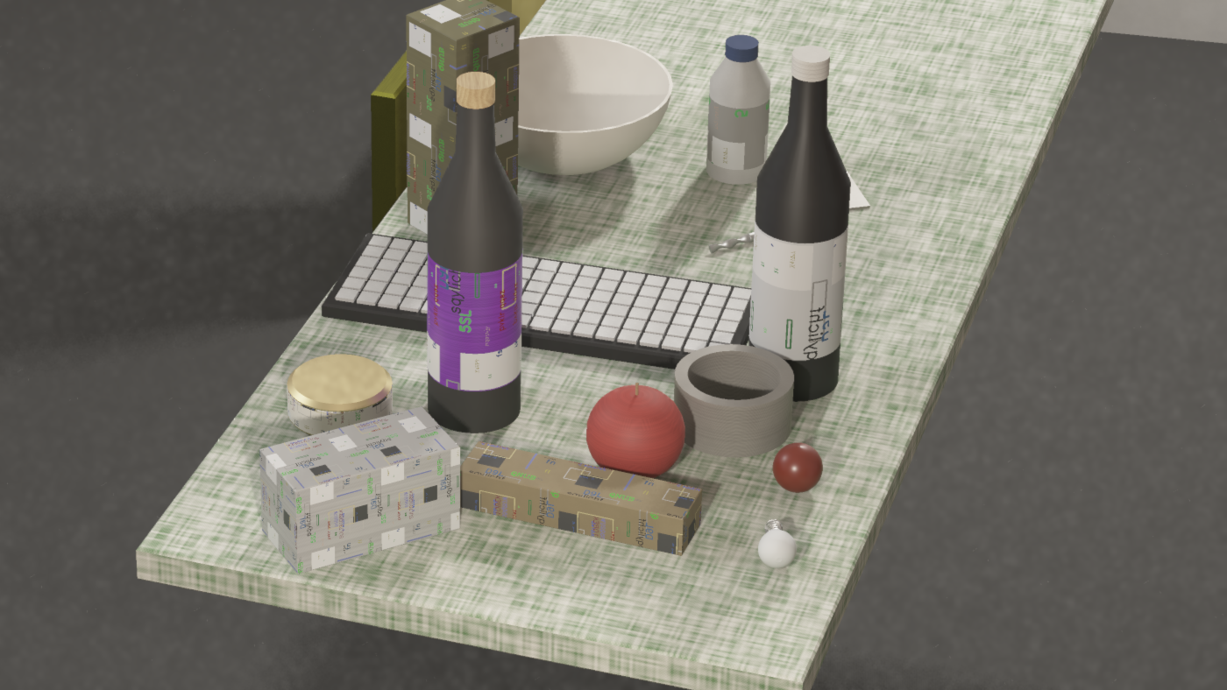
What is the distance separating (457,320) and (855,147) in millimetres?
624

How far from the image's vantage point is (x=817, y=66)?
292.1 centimetres

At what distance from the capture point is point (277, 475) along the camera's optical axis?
2812mm

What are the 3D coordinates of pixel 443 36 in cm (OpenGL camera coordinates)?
(-14.5, 26.3, -315.8)

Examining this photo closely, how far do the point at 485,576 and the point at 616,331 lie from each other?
13.95 inches

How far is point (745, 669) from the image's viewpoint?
273.5 centimetres

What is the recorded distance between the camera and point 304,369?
3013 millimetres

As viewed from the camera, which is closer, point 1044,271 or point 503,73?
point 503,73

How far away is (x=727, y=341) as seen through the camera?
122.09 inches

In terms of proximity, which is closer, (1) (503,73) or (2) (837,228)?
(2) (837,228)

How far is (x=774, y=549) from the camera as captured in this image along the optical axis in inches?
111.37

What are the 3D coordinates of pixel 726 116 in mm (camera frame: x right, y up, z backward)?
(102, 206, -3339)

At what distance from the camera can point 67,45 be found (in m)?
5.435

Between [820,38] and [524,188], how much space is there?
42.7 centimetres

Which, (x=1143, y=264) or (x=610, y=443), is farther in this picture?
(x=1143, y=264)

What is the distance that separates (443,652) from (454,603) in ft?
4.516

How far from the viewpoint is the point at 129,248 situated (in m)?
4.927

